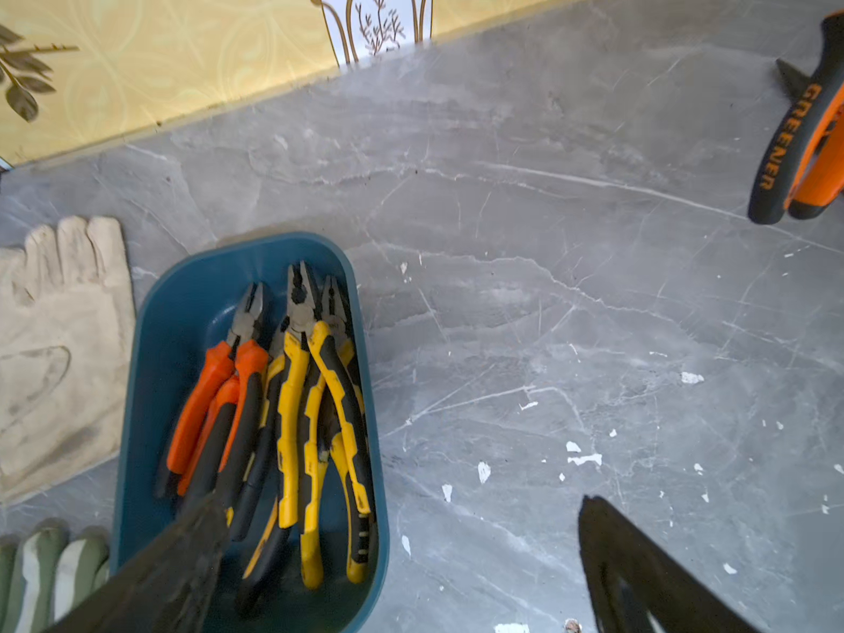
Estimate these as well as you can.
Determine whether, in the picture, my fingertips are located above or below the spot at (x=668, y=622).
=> above
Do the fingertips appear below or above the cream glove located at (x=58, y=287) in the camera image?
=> below
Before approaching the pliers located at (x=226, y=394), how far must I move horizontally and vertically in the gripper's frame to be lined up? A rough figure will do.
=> 12 cm to the left and 8 cm down
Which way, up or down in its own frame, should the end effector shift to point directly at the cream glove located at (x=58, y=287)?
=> down
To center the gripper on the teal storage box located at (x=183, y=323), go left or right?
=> left
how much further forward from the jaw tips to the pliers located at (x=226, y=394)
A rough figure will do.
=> 15 cm
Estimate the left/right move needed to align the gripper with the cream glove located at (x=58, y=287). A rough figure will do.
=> 33 cm to the left
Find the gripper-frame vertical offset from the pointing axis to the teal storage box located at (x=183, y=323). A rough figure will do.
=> 5 cm down
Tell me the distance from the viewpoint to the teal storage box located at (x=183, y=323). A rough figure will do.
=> 30 cm
